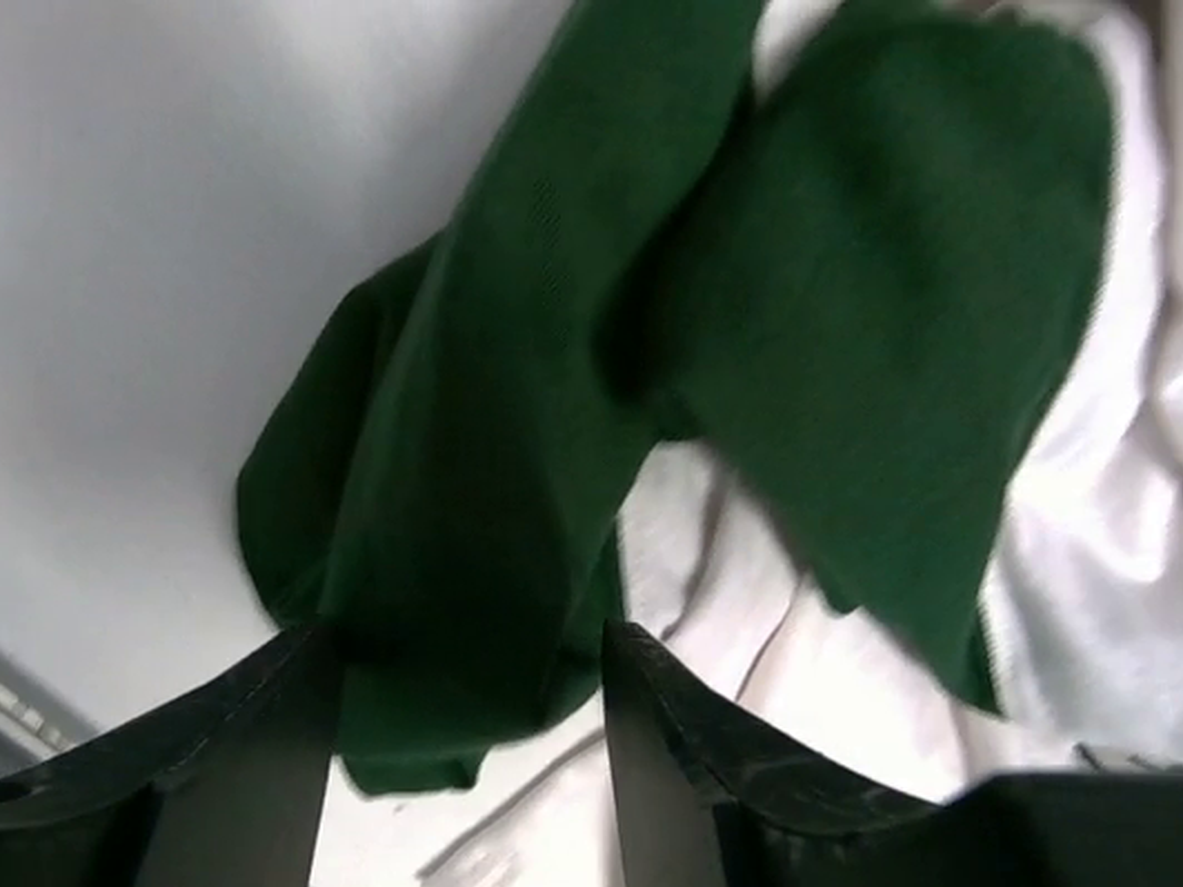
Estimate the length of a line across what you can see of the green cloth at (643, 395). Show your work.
True span ≈ 13.8 cm
Edge pixels: (285, 395), (1050, 395)
Span in the image = 1050 − 285 = 765 px
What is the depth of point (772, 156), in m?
0.128
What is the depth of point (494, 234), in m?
0.123
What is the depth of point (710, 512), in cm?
17.9
